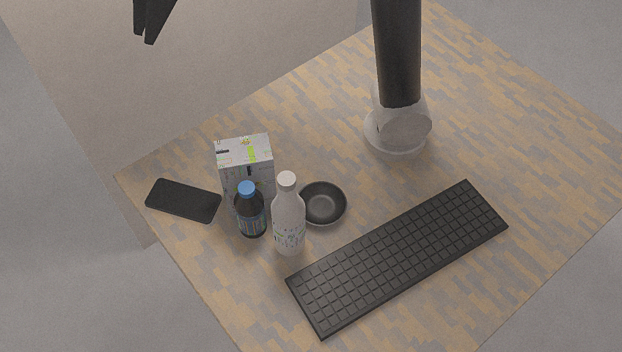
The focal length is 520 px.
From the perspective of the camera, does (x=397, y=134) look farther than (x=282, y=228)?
Yes

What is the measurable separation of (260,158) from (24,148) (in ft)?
5.242

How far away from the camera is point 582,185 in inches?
42.88

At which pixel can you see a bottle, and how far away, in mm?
(288, 216), 870 mm

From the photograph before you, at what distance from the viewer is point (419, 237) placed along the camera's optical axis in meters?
1.001

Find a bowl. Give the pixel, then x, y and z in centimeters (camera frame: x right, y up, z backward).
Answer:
[323,203], at (2.5, -5.6, -105.4)

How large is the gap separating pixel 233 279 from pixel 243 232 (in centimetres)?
9.2

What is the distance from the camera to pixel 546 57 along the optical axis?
2407 mm

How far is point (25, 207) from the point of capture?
6.389ft

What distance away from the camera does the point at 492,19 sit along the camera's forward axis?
2546mm

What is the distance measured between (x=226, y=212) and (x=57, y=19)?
524mm

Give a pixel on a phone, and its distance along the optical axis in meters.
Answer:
(183, 200), 1.049 meters

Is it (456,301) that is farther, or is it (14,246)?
(14,246)

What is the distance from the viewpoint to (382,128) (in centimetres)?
102.6

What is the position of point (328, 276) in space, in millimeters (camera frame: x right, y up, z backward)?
(33, -185, -955)

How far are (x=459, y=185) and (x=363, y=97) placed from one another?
1.017ft

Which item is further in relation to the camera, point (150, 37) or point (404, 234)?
point (404, 234)

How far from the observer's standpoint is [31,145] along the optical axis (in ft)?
6.901

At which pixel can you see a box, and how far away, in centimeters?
[246, 166], 90.8 centimeters

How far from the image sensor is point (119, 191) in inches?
61.03

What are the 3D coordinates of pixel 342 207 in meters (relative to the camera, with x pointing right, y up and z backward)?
(0.064, -0.064, -1.037)
